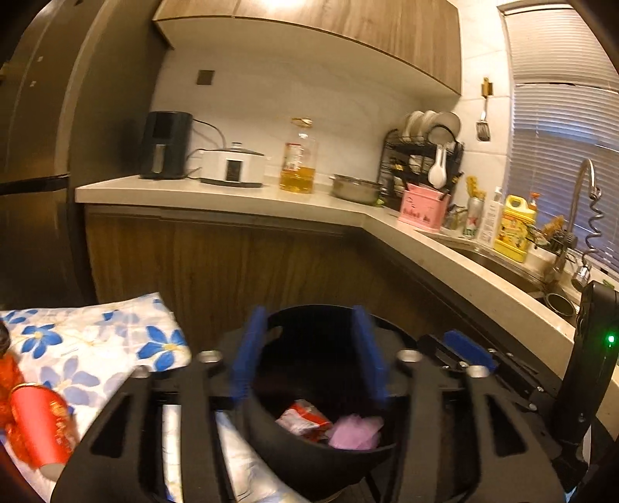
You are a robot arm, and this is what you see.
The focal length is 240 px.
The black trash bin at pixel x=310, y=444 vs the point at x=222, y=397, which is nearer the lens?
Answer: Weighing the black trash bin at pixel x=310, y=444 against the point at x=222, y=397 for camera distance, the nearer is the point at x=222, y=397.
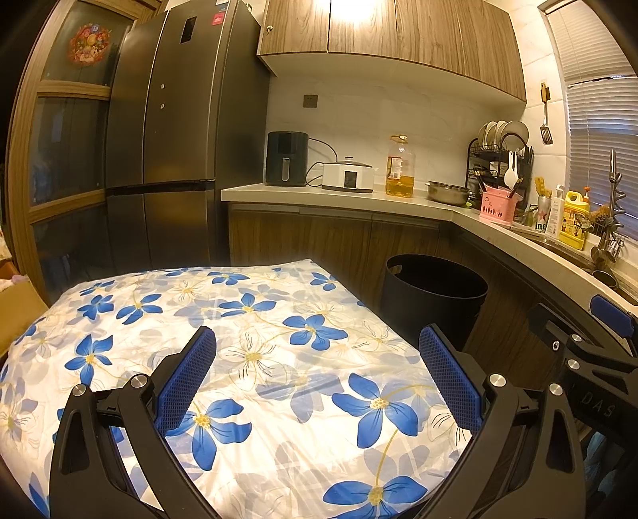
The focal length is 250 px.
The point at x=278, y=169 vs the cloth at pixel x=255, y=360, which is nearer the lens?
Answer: Weighing the point at x=278, y=169 against the cloth at pixel x=255, y=360 for camera distance, the nearer is the cloth at pixel x=255, y=360.
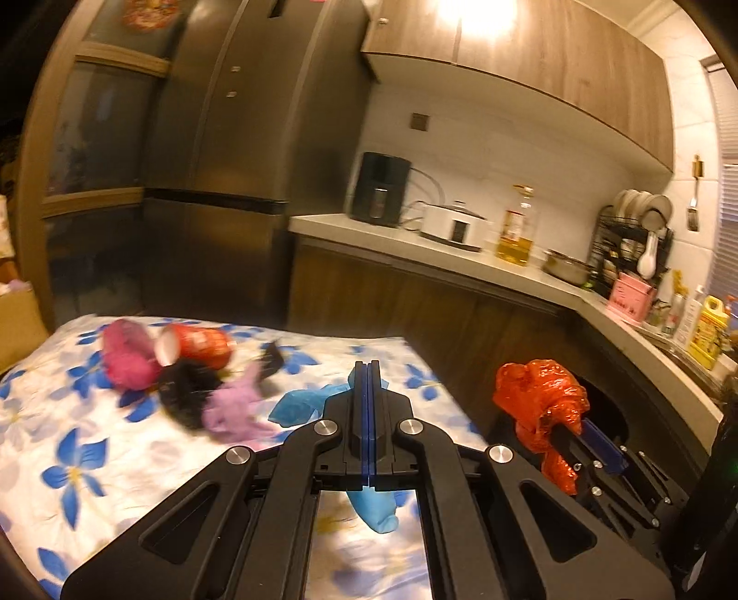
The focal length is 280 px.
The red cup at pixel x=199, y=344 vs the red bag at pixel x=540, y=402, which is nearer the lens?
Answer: Weighing the red cup at pixel x=199, y=344 against the red bag at pixel x=540, y=402 for camera distance, the nearer is the red bag.
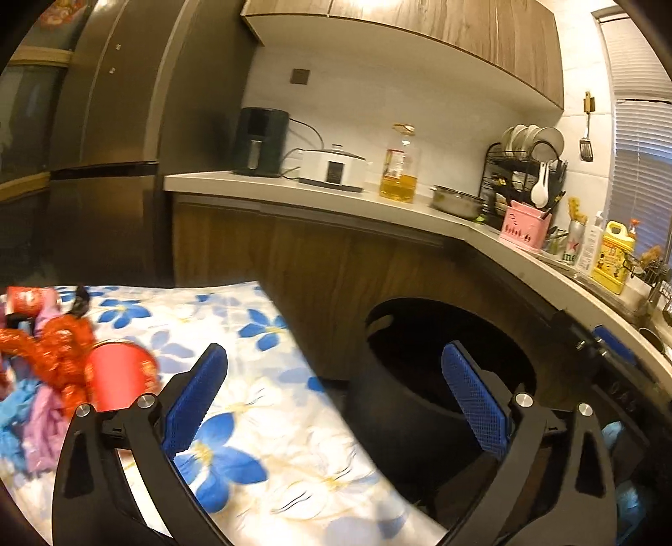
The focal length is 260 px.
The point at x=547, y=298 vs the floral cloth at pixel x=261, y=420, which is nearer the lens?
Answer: Weighing the point at x=547, y=298 against the floral cloth at pixel x=261, y=420 for camera distance, the nearer is the floral cloth at pixel x=261, y=420.
